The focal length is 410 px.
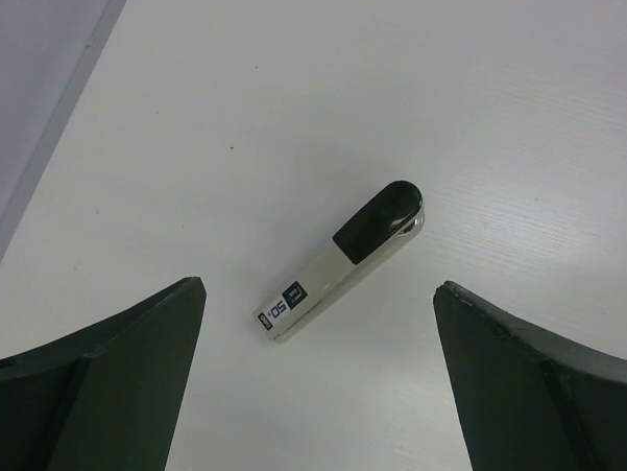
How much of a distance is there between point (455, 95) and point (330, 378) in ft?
0.810

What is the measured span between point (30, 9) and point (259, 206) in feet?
0.861

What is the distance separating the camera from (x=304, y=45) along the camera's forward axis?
0.361 m

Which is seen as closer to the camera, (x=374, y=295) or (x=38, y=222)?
(x=374, y=295)

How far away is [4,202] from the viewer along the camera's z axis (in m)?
0.384

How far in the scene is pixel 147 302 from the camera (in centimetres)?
11.8

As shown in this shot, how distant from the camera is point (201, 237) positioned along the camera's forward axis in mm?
340

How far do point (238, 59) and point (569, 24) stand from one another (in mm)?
280

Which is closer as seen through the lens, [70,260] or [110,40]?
[70,260]

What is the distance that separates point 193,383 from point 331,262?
0.496 feet

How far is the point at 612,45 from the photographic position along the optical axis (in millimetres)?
324

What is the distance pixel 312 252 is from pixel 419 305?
92 mm

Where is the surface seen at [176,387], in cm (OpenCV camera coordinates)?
(-4.2, 4.7, 12.5)

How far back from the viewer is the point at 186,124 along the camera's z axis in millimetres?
362

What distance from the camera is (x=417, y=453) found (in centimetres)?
28.7

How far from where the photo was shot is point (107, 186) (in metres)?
0.361

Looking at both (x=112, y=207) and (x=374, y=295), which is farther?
(x=112, y=207)

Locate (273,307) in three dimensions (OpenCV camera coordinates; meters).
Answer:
(-0.028, 0.050, 0.284)

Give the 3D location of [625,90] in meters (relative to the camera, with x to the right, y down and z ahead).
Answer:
(0.244, -0.113, 0.316)

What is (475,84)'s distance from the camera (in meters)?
0.334

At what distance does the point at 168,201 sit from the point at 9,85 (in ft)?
0.573

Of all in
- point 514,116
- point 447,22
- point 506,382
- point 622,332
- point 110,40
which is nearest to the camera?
point 506,382

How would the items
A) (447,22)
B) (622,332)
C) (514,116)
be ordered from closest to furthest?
(622,332) → (514,116) → (447,22)
